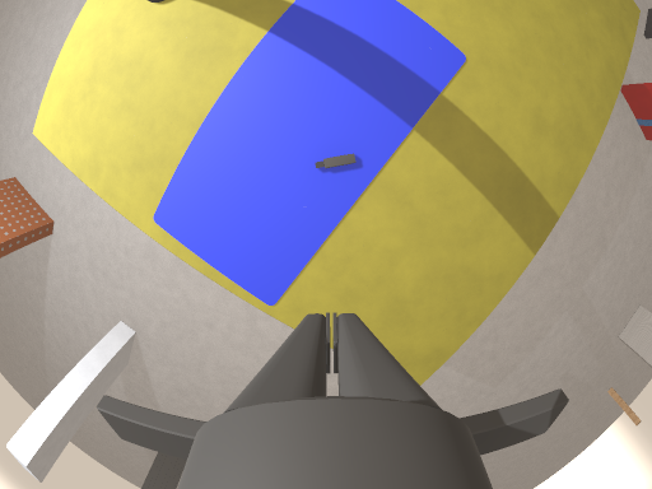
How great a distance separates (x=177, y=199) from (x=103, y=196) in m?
0.169

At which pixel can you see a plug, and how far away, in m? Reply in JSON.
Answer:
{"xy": [336, 161], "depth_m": 0.367}

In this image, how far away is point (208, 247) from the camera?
0.422m

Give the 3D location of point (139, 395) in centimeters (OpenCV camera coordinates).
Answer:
(-122.4, 100.3, 143.0)

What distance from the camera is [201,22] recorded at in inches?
12.19

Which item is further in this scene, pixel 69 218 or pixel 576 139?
pixel 69 218

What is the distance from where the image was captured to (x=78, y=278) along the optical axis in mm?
1158

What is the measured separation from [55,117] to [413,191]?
2.260ft

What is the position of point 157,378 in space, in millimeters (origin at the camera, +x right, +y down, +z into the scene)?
(-983, 792, 1351)

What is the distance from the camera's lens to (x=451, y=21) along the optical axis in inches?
11.86

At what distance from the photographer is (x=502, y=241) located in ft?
1.346

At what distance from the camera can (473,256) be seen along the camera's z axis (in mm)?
420

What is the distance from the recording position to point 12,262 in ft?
3.840

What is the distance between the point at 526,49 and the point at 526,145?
0.167 m

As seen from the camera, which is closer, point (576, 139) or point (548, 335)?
point (576, 139)

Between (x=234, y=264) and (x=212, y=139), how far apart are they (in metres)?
0.191

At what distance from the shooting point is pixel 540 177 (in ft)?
1.222

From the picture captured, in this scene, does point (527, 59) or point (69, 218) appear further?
point (69, 218)
